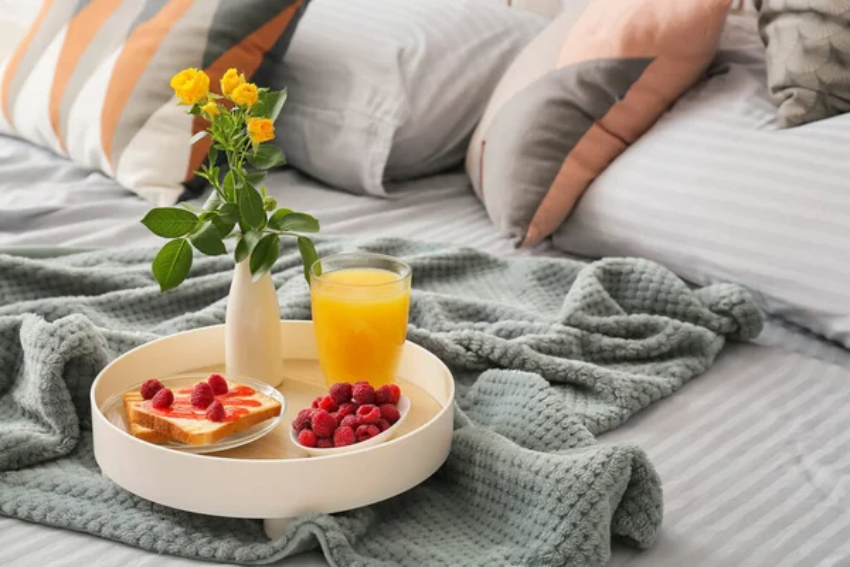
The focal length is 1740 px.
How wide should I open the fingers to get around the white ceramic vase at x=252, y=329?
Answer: 0.05 m
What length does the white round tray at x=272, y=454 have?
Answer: 0.31 m
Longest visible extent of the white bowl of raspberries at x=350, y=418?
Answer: 0.11 m
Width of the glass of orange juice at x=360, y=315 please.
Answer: 0.09 m
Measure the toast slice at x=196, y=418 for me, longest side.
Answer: 0.14 m
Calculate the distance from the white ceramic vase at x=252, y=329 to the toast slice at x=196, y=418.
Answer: 0.16 m
